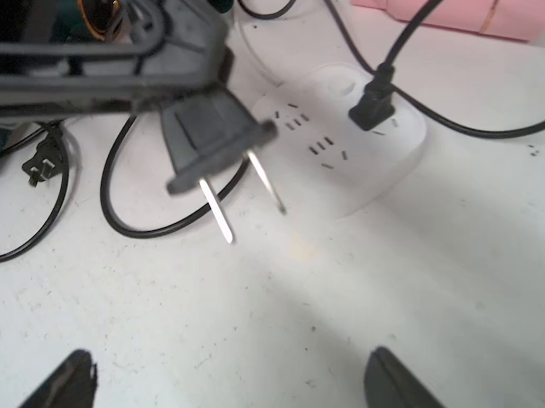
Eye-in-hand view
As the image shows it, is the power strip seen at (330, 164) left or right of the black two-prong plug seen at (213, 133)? Right.
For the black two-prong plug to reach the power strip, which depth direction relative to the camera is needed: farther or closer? Farther.
